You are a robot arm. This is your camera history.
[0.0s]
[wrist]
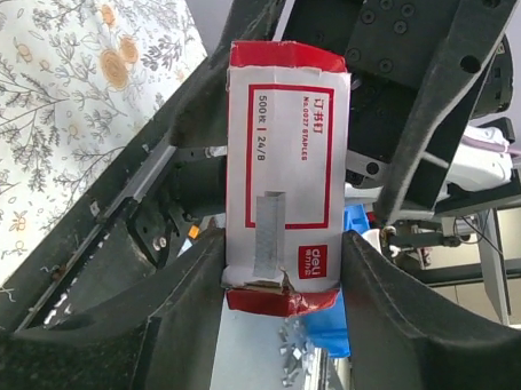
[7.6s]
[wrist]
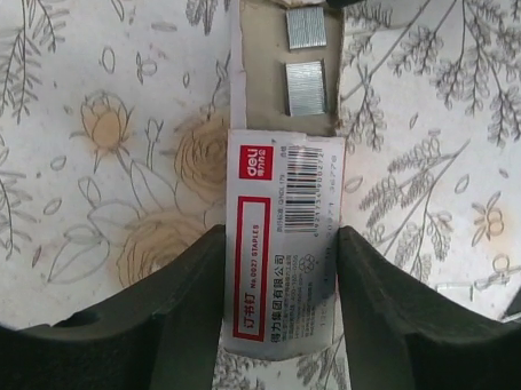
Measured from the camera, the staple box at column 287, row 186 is 13.0 centimetres away.
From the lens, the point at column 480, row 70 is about 14.2 centimetres away.
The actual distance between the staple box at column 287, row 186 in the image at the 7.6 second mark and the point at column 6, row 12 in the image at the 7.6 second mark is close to 11.4 centimetres.
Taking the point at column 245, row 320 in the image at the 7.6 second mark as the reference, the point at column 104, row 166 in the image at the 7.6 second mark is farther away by 2.3 centimetres.
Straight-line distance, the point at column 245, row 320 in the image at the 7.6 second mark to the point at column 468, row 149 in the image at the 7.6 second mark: 9.2 centimetres.
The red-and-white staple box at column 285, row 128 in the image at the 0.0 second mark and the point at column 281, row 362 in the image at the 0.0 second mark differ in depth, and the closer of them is the red-and-white staple box at column 285, row 128 in the image at the 0.0 second mark.
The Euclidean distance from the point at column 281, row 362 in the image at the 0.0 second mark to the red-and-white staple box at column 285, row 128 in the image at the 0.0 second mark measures 64.3 centimetres.
